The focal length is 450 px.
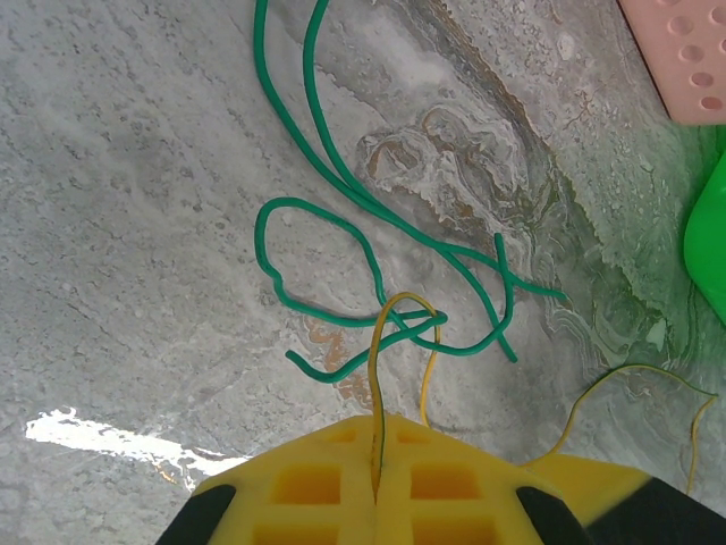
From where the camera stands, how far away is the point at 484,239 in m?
0.185

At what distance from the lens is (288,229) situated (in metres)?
0.144

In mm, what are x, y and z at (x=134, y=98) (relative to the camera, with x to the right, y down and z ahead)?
(-62, -46, 117)

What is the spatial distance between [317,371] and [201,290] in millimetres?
50

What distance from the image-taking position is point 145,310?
0.128 m

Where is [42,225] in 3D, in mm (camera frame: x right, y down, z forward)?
(-83, -12, 112)

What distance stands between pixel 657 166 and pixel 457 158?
0.442 ft

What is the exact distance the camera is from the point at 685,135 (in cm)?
24.0

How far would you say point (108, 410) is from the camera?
12.8 centimetres

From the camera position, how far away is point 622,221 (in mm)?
228

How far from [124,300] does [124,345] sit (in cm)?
1.3

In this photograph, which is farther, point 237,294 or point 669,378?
point 669,378

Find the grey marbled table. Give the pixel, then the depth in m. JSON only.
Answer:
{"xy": [136, 227], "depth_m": 0.123}

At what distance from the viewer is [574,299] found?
0.725 ft

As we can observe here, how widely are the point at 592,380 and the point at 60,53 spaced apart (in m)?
0.265

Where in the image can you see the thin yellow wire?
(373, 379)

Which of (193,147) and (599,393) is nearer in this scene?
(193,147)

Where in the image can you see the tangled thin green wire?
[323,170]

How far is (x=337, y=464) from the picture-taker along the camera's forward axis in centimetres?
7.0

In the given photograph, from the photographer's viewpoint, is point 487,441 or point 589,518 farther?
point 487,441
